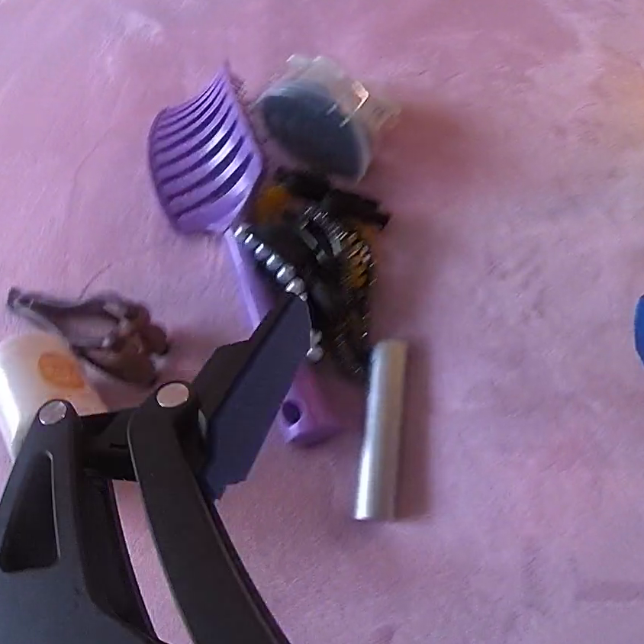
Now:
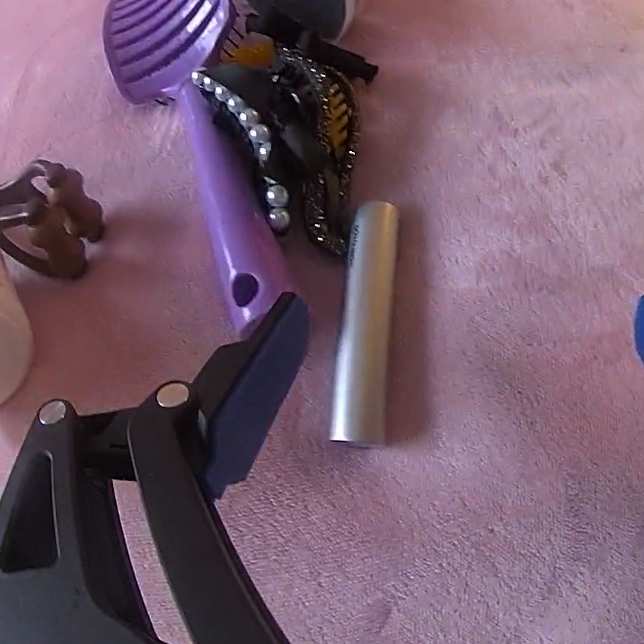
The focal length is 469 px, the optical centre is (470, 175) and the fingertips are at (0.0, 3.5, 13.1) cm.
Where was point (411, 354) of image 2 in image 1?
[416, 458]
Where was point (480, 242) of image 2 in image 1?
[469, 373]
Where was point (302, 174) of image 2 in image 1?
[331, 323]
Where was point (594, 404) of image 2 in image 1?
[549, 497]
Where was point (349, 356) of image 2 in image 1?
[369, 458]
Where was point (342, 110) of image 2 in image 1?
[360, 263]
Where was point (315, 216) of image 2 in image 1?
[342, 349]
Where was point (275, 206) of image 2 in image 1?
[311, 344]
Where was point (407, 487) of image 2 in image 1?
[409, 549]
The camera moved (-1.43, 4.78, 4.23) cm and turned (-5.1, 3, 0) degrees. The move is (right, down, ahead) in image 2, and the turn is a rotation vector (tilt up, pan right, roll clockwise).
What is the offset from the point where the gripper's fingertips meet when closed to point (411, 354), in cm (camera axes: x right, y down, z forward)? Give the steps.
Same point in image 1: (416, 458)
Lens distortion: too large to triangulate
Depth: about 13.9 cm
Right of the camera: about -1.9 cm
Down from the camera: about 5.6 cm
Offset = (right, down, depth) - fingertips = (-1.9, 5.6, 13.9) - (0.0, 3.5, 13.1) = (-1.9, 2.1, 0.8) cm
Between the fingers? no
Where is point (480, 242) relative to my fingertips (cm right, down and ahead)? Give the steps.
Same point in image 1: (469, 373)
Lens distortion: too large to triangulate
Depth: about 16.6 cm
Right of the camera = (x - centre x) * depth / focal length = (480 - 470) * 16.6 / 469 = 0.4 cm
Down from the camera = (y - centre y) * depth / focal length = (242 - 175) * 16.6 / 469 = 2.4 cm
Offset = (right, down, depth) - fingertips = (0.4, 2.4, 16.6) - (0.0, 3.5, 13.1) = (0.4, -1.1, 3.5) cm
Between the fingers? no
